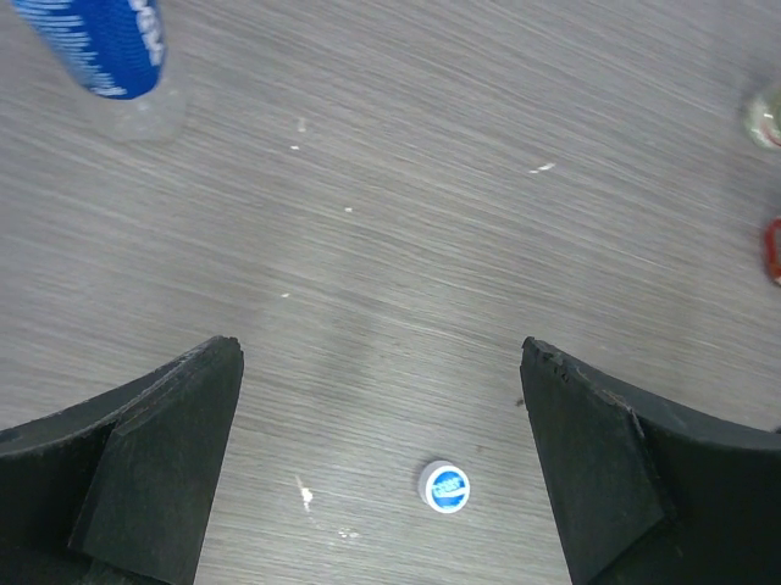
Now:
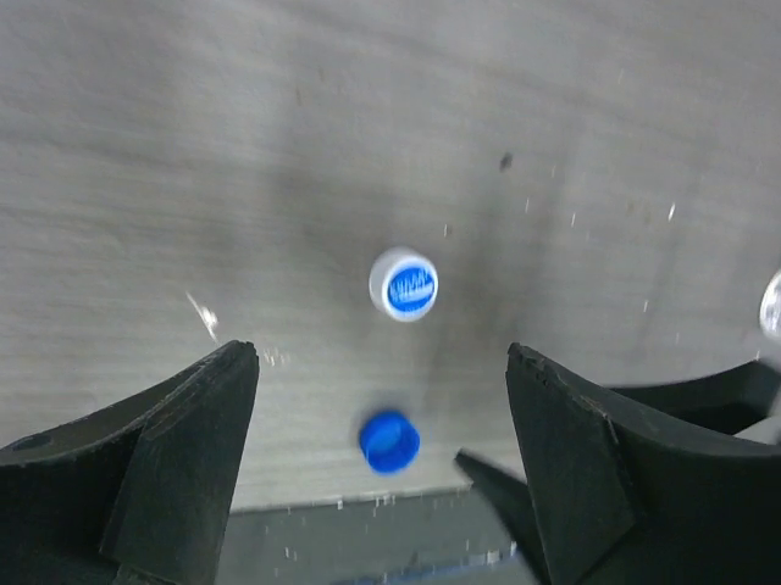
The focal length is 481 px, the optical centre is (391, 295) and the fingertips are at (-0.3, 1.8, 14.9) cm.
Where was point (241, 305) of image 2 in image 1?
[329, 489]
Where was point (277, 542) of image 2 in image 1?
out of view
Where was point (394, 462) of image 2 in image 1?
out of view
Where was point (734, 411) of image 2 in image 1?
out of view
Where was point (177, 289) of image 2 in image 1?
[291, 473]
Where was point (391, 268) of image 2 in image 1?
[433, 472]
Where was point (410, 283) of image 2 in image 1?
[447, 484]
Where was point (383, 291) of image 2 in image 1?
[427, 488]
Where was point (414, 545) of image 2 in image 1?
out of view
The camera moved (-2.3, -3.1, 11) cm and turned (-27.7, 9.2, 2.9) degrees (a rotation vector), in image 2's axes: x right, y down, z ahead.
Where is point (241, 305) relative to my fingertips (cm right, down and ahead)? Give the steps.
Match in image 1: (329, 489)
Lens distortion: small
Corrected for the turn = (329, 489) rotated by (27.7, -9.2, -2.9) degrees = (258, 253)
Shift in y = 253 - 305 = -52 px
Pixels from centre = 253 - 295 = -42 px
Depth = (focal length × move down - pixels from centre × move ahead) / shift = (481 × (-3.1) - (-42) × 11) / (-52) = (-1491.1 - (-462)) / (-52) = -1029.1 / (-52) = 19.8 cm
Right of the camera = (x - centre x) × depth / focal length = (241 - 391) × 19.8 / 481 = -6.2 cm
Down from the camera = (y - centre y) × depth / focal length = (305 - 295) × 19.8 / 481 = 0.4 cm
Offset = (right, down, depth) - fingertips = (-6.2, 0.4, 19.8) - (-0.3, 1.8, 14.9) = (-5.9, -1.4, 4.9) cm
Between the fingers? no
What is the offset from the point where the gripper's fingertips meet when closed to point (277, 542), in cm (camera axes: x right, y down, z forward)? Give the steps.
Match in image 1: out of view, so can't triangulate
Depth by eye ≈ 25.0 cm
Right of the camera ≈ -6.0 cm
Down from the camera ≈ 13.0 cm
Offset = (right, down, depth) - fingertips = (-6.0, 13.0, 25.0) - (-0.3, 1.8, 14.9) = (-5.7, 11.2, 10.1) cm
Between the fingers? no
